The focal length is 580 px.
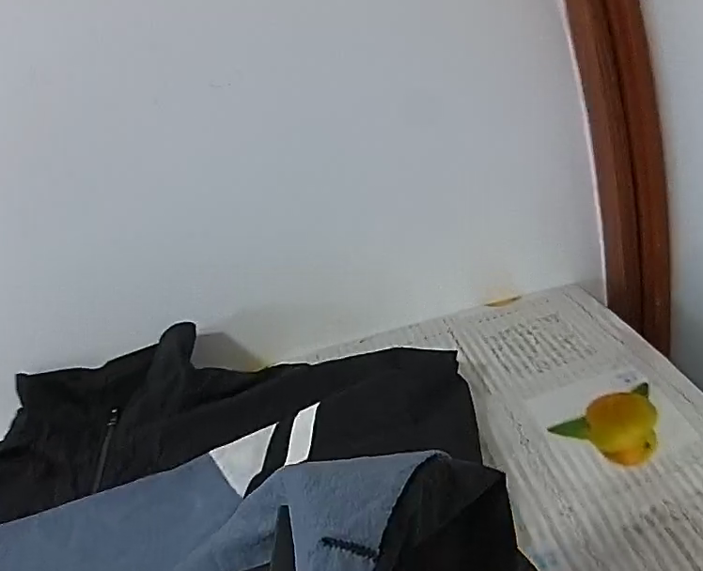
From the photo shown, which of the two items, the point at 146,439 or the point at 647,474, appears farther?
the point at 146,439

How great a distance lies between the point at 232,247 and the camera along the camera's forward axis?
0.503 metres

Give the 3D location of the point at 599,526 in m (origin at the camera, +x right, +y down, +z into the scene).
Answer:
(0.144, 0.132, 0.288)

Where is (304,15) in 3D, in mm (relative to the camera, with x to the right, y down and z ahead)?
(-35, -223, 439)

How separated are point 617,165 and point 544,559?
1.156 feet

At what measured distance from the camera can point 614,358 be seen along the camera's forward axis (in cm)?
42.6

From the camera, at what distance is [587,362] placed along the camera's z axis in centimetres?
43.0

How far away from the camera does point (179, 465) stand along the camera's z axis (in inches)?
16.17

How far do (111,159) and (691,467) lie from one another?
0.493 meters

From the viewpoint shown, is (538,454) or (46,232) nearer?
(538,454)

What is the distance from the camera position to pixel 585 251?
1.803 ft

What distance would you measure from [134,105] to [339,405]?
29.6 centimetres

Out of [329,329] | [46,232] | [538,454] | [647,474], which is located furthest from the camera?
[329,329]

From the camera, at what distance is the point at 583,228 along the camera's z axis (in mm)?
541

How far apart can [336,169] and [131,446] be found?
29.5 cm

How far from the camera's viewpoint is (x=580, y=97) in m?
0.489

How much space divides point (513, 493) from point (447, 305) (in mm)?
249

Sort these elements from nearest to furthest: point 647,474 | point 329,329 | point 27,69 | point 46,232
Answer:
point 647,474
point 27,69
point 46,232
point 329,329

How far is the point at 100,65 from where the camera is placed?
16.80 inches

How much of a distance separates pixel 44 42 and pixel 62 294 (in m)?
0.232

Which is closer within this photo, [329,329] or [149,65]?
[149,65]

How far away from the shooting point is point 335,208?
1.654ft

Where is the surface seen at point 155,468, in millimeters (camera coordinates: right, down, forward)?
(-154, 141, 420)
